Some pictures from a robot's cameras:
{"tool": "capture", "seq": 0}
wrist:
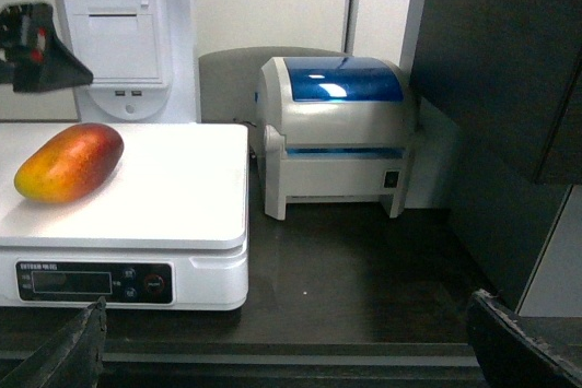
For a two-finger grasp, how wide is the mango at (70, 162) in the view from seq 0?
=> The mango at (70, 162) in the view from seq 0: about 2.4 inches.
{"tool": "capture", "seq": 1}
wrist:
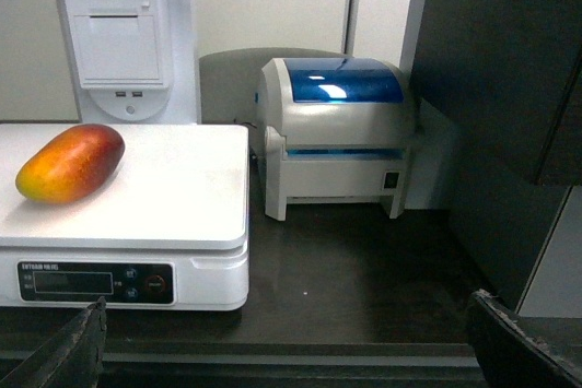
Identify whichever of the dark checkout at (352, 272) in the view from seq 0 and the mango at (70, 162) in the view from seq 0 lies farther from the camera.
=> That would be the dark checkout.
